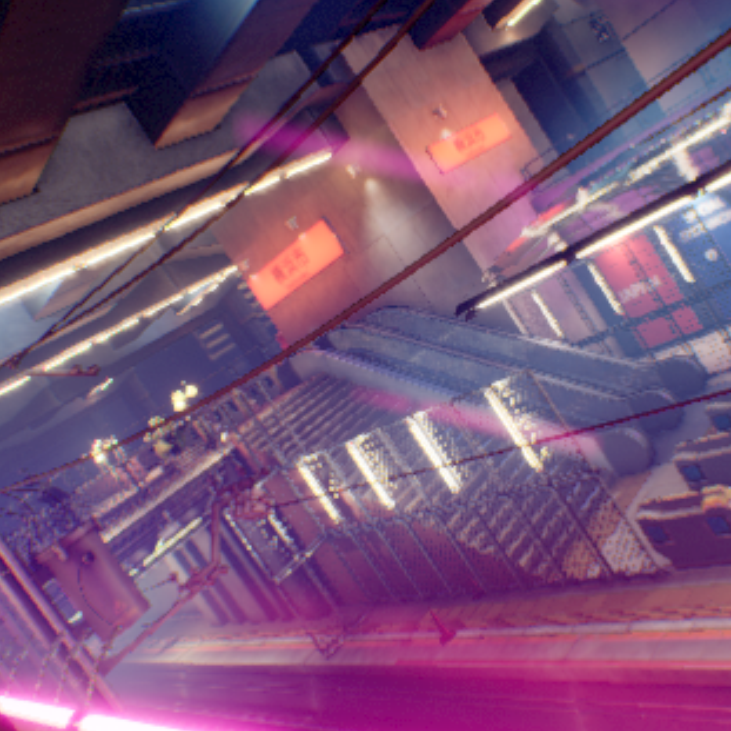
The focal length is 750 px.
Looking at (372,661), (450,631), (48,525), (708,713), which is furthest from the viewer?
(48,525)

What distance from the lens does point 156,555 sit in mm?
24903

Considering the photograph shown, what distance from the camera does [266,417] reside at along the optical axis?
24.2m

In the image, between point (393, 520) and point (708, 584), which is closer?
point (708, 584)

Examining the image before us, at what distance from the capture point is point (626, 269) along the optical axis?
1015 inches

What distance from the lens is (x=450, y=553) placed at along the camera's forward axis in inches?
753

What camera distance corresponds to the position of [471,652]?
656 inches

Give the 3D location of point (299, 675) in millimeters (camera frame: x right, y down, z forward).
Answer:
(-1753, 8895, 22880)

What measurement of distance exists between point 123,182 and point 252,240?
13284 mm

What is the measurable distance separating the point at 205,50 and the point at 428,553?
13.1 metres

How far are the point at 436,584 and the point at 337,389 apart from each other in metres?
7.68

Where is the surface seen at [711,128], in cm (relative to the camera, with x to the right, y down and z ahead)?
(569, -390, 1155)

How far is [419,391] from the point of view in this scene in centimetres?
2311

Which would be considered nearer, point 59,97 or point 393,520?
point 59,97

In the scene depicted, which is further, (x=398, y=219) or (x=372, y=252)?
(x=372, y=252)

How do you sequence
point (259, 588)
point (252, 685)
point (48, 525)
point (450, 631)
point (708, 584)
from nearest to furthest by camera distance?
1. point (708, 584)
2. point (450, 631)
3. point (48, 525)
4. point (252, 685)
5. point (259, 588)

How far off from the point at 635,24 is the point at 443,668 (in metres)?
38.1

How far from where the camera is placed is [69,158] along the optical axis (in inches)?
734

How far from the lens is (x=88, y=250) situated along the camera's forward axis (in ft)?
65.0

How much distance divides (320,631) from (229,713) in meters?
4.27

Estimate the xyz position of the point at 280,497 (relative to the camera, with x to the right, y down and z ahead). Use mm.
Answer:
(-2417, 3891, 23531)

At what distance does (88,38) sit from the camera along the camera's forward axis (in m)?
12.9

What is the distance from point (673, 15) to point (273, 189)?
26.0m
